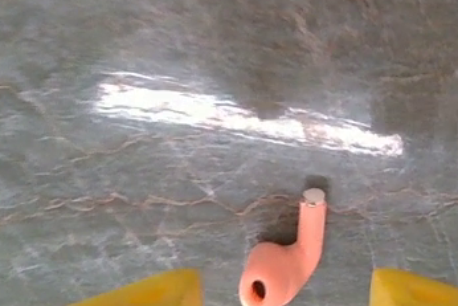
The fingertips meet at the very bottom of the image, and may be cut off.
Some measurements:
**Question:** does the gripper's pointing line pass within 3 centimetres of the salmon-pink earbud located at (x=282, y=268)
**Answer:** Yes

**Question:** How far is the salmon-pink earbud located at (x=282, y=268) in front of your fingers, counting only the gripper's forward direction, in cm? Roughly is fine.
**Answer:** 2 centimetres

